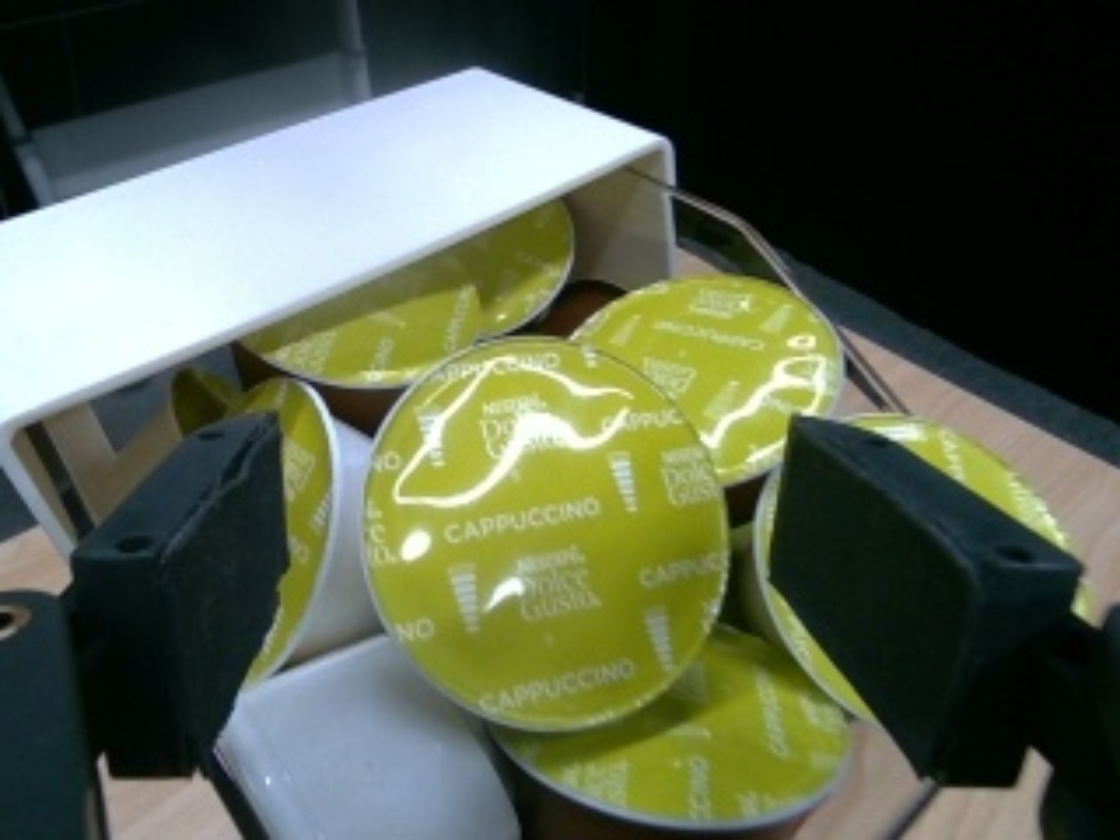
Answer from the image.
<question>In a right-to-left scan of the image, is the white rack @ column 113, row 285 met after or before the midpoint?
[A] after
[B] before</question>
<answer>A</answer>
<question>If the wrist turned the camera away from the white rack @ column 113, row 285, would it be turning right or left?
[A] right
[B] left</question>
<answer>A</answer>
